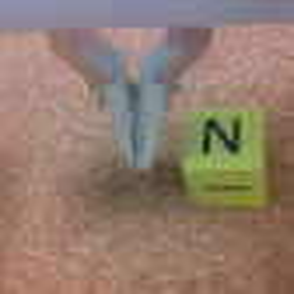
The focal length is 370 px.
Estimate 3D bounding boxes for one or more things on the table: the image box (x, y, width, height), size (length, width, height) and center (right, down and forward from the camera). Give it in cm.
yellow letter cube: [182, 108, 84, 98]; [3.3, 2.9, 4.4]; [3.7, 0.8, 16.8] cm

